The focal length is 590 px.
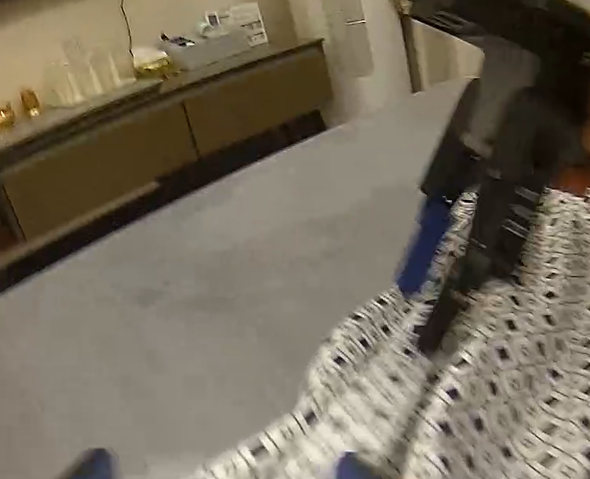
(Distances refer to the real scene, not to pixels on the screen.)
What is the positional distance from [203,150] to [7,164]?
58.9 centimetres

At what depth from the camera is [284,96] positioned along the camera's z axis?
1927 mm

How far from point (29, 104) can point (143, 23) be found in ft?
1.614

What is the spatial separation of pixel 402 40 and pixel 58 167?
1.334 metres

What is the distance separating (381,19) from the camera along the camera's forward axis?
2.025m

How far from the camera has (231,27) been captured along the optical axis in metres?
2.023

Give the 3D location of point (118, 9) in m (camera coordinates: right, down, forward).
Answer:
(-0.561, -0.789, 1.816)

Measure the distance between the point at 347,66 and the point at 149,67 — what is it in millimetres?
697

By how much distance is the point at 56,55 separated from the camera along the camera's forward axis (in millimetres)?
1714

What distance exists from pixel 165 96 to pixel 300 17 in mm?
676

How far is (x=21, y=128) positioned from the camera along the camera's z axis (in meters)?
1.553

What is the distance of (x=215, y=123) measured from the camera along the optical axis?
1.775 m

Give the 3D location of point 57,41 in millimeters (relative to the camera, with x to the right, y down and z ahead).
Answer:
(-729, -656, 1707)

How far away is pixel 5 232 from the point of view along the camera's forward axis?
1.481 meters

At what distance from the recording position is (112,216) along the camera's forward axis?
162.1 centimetres

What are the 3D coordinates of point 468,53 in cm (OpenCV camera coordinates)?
(66.0, -71.2, 209.0)

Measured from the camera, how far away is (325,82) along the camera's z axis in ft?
6.656
